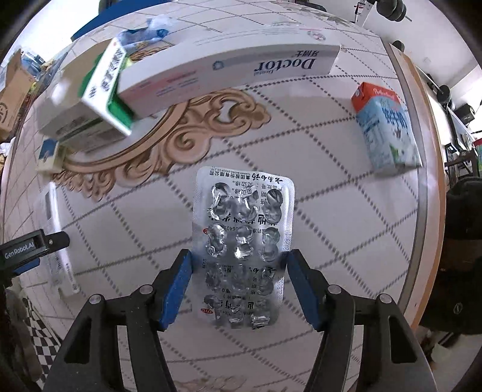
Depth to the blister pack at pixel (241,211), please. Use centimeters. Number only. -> 11.0
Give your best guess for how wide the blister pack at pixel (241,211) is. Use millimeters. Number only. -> 56
